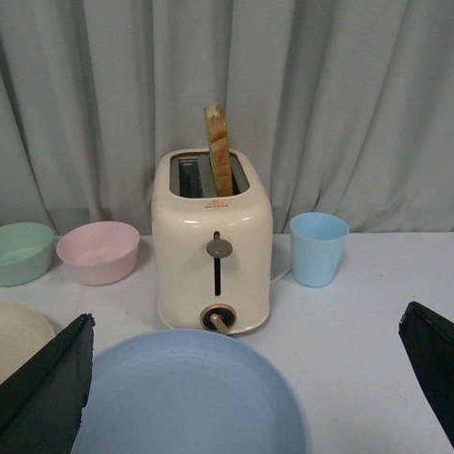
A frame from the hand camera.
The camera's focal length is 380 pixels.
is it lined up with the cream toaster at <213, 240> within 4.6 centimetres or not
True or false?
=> False.
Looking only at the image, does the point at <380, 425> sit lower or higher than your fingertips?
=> Lower.
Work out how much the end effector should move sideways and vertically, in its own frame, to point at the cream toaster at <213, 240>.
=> 0.2 centimetres to the right; 11.5 centimetres down.
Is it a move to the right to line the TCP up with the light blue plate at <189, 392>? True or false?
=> False.
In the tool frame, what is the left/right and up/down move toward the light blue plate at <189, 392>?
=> 2.1 centimetres to the left; 25.2 centimetres down.
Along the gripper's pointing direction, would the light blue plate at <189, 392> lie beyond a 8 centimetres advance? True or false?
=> True.
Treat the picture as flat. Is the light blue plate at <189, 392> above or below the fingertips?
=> Below.
